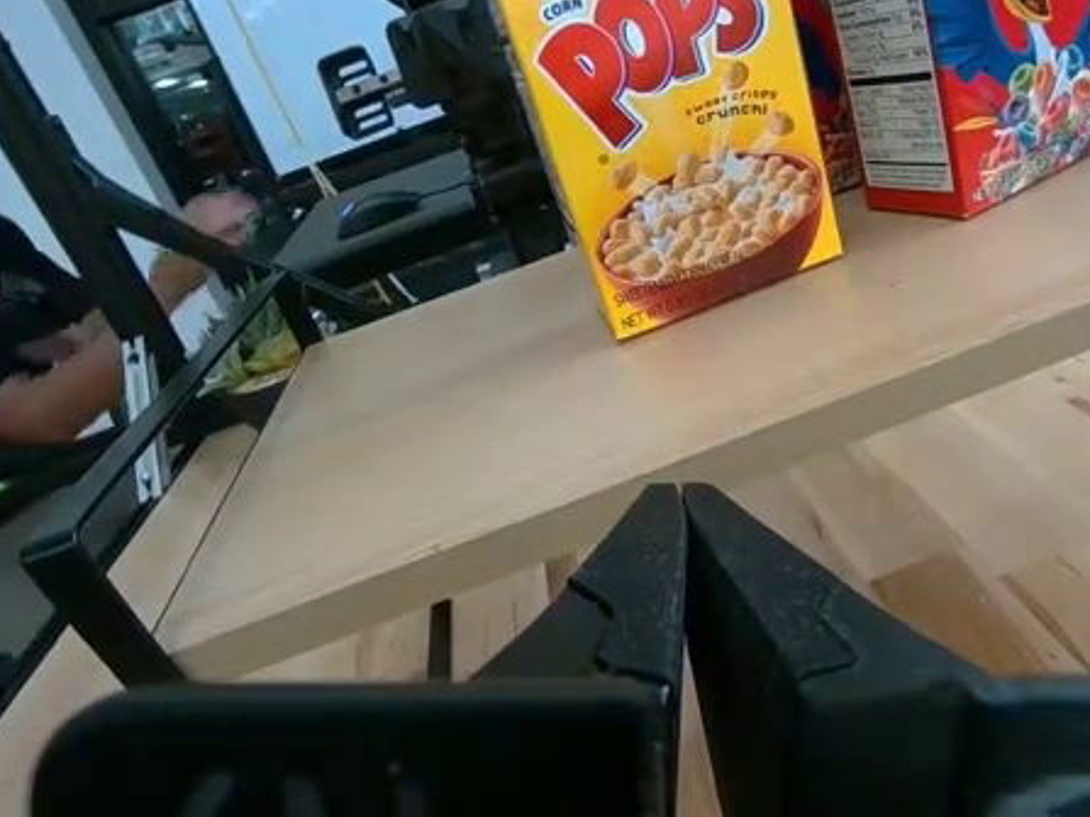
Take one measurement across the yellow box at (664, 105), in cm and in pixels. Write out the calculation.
Physical size ~ 7.2 cm
Edge pixels: (542, 142), (801, 64)
Apparent size = sqrt((801 - 542)**2 + (142 - 64)**2) = 270 px
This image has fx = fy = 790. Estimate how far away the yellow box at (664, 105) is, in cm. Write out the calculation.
Depth = focal length * physical size / apparent size = 790 * 7.2 / 270 = 21.1 cm
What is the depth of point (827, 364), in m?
0.180
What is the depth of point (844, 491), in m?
0.369
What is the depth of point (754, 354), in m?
0.195
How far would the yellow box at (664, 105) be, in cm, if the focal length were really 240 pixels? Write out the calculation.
Depth = focal length * physical size / apparent size = 240 * 7.2 / 270 = 6.4 cm
